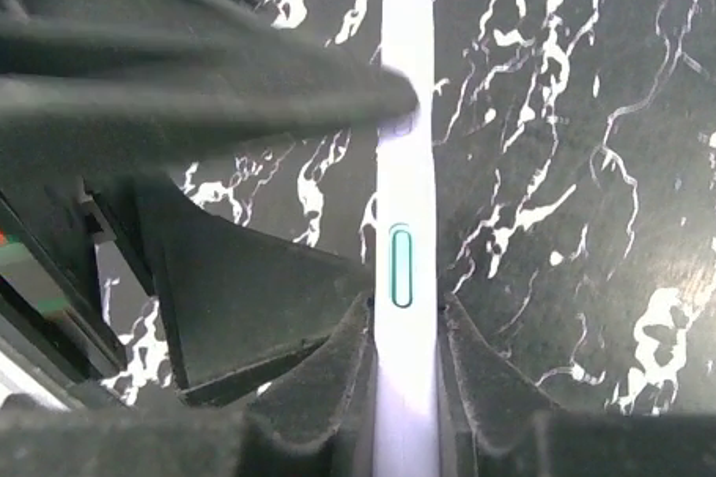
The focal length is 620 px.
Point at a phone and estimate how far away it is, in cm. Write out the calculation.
Pixel: (405, 159)
Opposite edges: (375, 278), (437, 280)
Size in pixels = √((437 − 375)² + (280 − 278)²) = 62 px
Actual size ≈ 1.2 cm
Depth = focal length × actual size / size in pixels = 620 × 1.2 / 62 = 12.0 cm
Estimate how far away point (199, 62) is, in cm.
12.2
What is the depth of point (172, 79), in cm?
11.9
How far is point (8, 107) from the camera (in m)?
0.094
